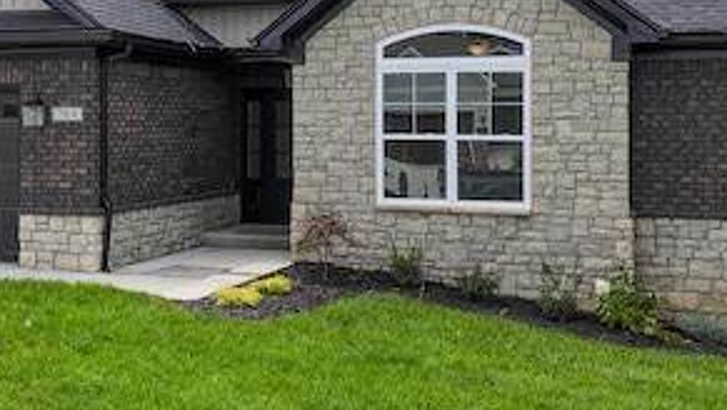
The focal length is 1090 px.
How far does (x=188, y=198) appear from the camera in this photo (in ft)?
47.8

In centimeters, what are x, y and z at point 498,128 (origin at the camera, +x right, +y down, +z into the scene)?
(145, -84, 1213)

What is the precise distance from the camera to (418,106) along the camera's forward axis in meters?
12.3

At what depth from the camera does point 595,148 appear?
465 inches

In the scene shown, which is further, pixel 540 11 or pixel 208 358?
pixel 540 11

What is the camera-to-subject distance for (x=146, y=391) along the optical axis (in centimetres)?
739

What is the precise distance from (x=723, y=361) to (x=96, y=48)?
23.6ft

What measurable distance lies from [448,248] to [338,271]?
1243 mm

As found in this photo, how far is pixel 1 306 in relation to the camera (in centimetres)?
918

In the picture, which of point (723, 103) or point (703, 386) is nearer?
point (703, 386)

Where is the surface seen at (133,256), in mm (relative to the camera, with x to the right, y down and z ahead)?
(-2778, 630, 13020)

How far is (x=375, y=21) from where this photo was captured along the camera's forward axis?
12341 mm

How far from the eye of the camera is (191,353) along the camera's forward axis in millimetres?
8471

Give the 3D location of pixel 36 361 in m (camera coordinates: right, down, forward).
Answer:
(-2.38, 1.15, 7.81)

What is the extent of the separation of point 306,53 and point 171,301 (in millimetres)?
3689

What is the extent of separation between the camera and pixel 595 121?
11810mm

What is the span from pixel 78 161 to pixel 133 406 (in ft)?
19.0

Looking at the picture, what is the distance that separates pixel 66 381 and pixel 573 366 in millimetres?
4182

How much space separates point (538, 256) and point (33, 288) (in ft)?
17.6

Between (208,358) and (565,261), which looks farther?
(565,261)

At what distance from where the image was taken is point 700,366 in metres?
9.98
